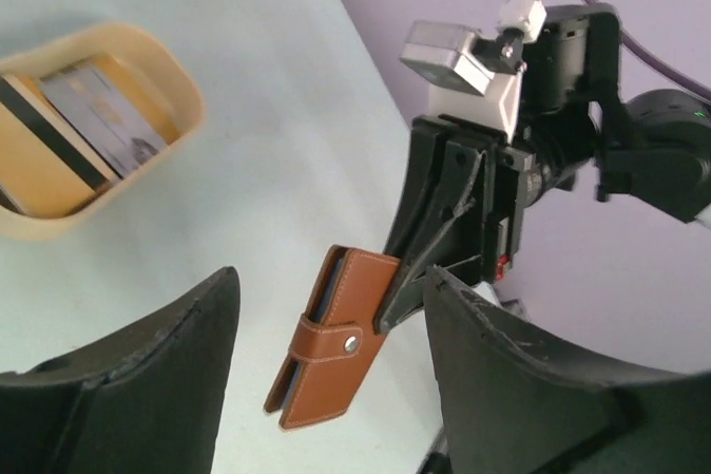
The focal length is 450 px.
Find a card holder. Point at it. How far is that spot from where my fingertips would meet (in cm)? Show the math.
Where the fingertips would meet: at (330, 276), depth ≈ 14.9 cm
Card holder: at (334, 344), depth ≈ 24.8 cm
Ahead = object depth − fingertip depth = 24.8 − 14.9 = 9.9 cm
Right of the fingertips ≈ 0.1 cm
Down from the fingertips ≈ 4.9 cm
Distance = √(ahead² + right² + down²) = √(9.9² + 0.1² + 4.9²) = 11.0 cm
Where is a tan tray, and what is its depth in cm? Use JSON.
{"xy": [114, 38], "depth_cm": 35.9}
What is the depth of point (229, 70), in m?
0.486
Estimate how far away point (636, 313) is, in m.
0.706
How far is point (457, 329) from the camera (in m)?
0.107
